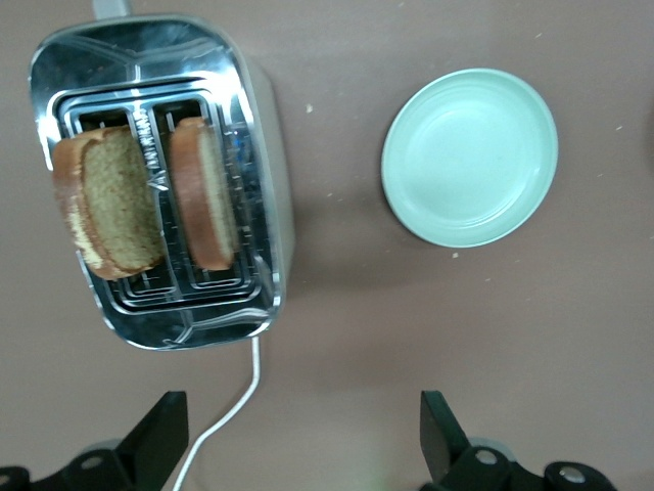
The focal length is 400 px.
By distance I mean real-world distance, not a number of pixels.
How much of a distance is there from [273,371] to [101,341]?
0.768ft

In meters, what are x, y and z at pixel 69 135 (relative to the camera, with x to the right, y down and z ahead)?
(-0.183, -0.080, 0.276)

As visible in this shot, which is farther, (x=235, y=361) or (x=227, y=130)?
(x=235, y=361)

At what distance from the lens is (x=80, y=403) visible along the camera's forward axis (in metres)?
0.56

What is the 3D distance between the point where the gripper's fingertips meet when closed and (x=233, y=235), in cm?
16.8

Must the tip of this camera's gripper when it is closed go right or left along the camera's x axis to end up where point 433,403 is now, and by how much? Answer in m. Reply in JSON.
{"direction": "right", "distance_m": 0.046}

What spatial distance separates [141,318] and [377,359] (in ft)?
1.10

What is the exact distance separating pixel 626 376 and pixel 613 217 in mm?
250

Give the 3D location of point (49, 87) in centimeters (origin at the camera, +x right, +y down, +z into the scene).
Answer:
(-19.0, -11.0, 26.6)

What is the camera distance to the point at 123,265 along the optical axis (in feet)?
0.92

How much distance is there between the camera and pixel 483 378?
1.864 feet

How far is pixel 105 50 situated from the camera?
26.1 centimetres

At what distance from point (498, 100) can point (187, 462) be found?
0.65 metres

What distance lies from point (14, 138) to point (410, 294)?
1.656 feet

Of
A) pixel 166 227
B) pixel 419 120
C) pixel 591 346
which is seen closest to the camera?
pixel 166 227

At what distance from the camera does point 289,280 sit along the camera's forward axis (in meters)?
0.51

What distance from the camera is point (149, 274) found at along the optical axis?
314 millimetres

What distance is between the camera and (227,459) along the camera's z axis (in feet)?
1.96

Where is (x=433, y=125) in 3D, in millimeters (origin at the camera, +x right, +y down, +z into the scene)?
(118, -142, 451)

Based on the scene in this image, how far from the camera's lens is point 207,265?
276 mm

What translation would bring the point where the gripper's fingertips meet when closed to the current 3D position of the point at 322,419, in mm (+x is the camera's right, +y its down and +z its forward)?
(-1, 188, 417)

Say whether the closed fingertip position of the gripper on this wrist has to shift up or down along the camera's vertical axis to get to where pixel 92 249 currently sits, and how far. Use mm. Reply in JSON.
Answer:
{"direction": "up", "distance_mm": 63}

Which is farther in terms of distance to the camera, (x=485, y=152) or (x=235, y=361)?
(x=235, y=361)

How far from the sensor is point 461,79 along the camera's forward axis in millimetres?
427

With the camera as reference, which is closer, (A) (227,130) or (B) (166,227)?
(A) (227,130)

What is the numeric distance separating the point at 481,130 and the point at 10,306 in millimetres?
627

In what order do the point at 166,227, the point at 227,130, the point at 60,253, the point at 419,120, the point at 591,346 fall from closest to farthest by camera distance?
the point at 227,130 < the point at 166,227 < the point at 419,120 < the point at 60,253 < the point at 591,346
